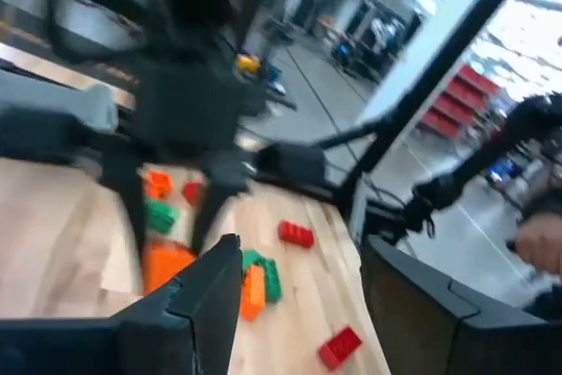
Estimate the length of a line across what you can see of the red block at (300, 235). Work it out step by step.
Actual size ≈ 7.0 cm
Endpoints: (278, 228), (314, 241)
Apparent size = sqrt((314 - 278)^2 + (241 - 228)^2) = 38 px
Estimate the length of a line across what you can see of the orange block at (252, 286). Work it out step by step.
Actual size ≈ 6.9 cm
Endpoints: (252, 266), (252, 320)
Apparent size = 320 - 266 = 54 px
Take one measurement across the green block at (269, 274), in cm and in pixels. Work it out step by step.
Actual size ≈ 6.3 cm
Endpoints: (267, 259), (274, 302)
Apparent size = sqrt((274 - 267)^2 + (302 - 259)^2) = 44 px
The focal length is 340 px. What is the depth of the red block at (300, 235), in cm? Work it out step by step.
Depth = focal length * actual size / apparent size = 340 * 7.0 / 38 = 62.6 cm
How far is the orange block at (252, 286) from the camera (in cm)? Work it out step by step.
Depth = focal length * actual size / apparent size = 340 * 6.9 / 54 = 43.4 cm
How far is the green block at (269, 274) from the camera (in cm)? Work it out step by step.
Depth = focal length * actual size / apparent size = 340 * 6.3 / 44 = 48.7 cm
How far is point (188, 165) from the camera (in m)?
0.210
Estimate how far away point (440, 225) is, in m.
3.449
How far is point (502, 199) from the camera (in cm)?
497.4
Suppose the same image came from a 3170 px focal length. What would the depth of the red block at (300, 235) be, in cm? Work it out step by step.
Depth = focal length * actual size / apparent size = 3170 * 7.0 / 38 = 583.9 cm
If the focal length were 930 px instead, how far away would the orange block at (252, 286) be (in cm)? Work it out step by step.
Depth = focal length * actual size / apparent size = 930 * 6.9 / 54 = 118.8 cm
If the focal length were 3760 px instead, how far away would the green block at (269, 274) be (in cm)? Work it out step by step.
Depth = focal length * actual size / apparent size = 3760 * 6.3 / 44 = 538.4 cm
